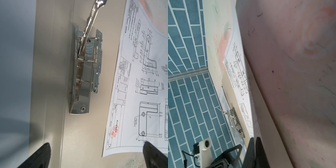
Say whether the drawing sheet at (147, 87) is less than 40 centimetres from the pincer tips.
Yes
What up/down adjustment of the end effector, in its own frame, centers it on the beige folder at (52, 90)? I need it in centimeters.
That's 4.0 centimetres up, gripper frame.
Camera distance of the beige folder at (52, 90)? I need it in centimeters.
It's about 10.8 centimetres away.
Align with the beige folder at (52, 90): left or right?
It's left for the beige folder at (52, 90).
